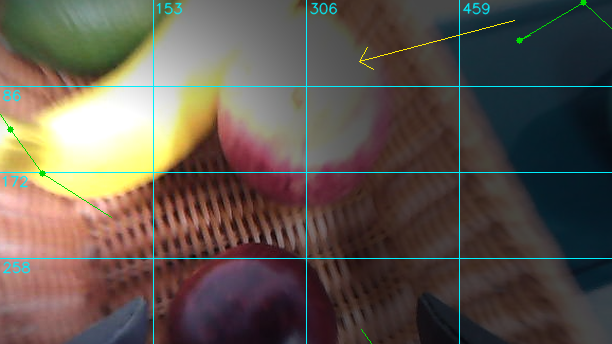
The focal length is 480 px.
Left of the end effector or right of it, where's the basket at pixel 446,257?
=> right
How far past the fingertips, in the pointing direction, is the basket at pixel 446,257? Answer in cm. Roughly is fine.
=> about 7 cm
